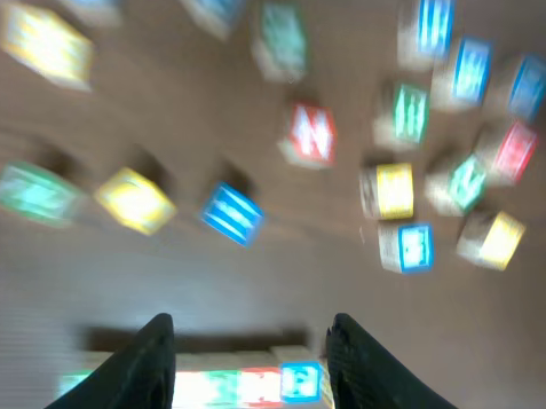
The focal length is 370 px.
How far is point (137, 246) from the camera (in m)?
0.290
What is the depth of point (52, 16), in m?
0.275
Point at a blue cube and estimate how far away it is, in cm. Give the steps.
Position in the image: (231, 213)
Edge pixels: (210, 200), (258, 229)
Apparent size = √((258 − 210)² + (229 − 200)²) = 56 px
Real size ≈ 4.2 cm
Depth = focal length × real size / apparent size = 370 × 4.2 / 56 = 27.8 cm
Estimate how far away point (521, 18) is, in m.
0.359
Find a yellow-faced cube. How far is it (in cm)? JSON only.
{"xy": [129, 196], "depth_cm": 26.0}
